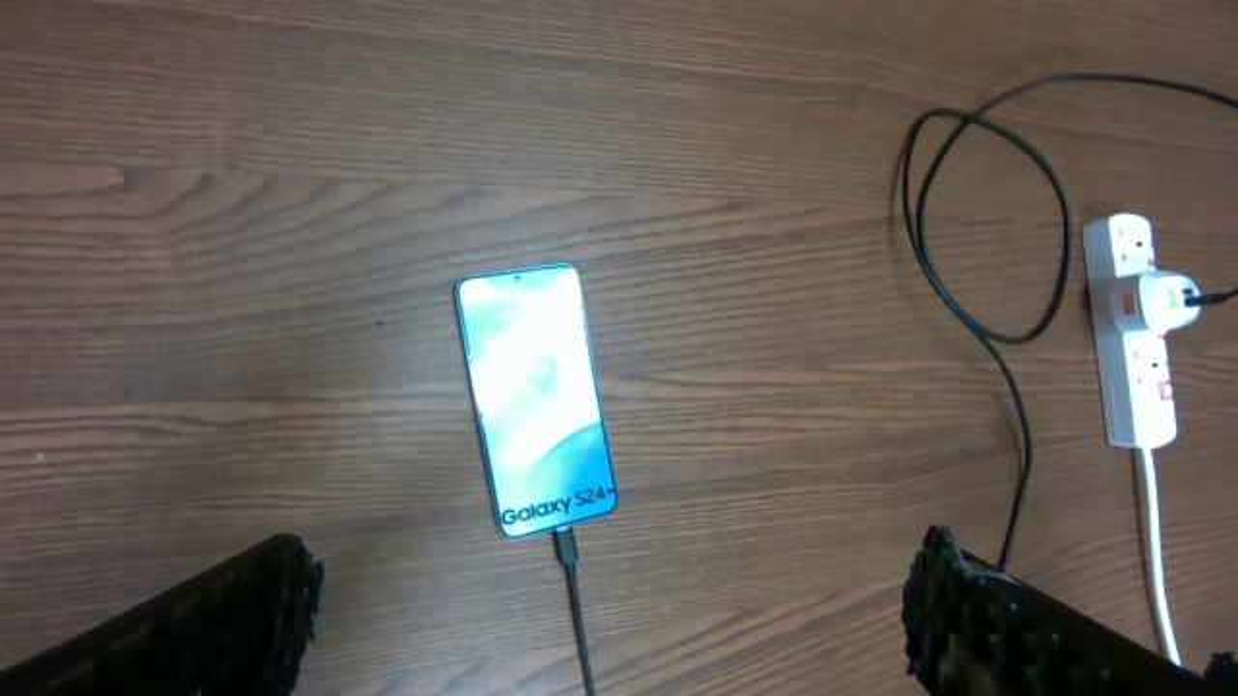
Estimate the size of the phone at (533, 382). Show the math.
Real span ≈ 15.6 cm
Edges: (514, 271), (559, 526)
Span in pixels = √((559 − 514)² + (526 − 271)²) = 259 px
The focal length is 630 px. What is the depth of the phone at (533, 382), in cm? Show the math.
Distance from the camera = focal length × real span ÷ span in pixels = 630 × 15.6 ÷ 259 = 37.9 cm
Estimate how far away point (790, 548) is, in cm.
44.2
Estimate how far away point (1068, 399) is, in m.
0.55
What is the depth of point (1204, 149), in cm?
64.4
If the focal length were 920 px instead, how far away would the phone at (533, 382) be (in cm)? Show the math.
Distance from the camera = focal length × real span ÷ span in pixels = 920 × 15.6 ÷ 259 = 55.4 cm
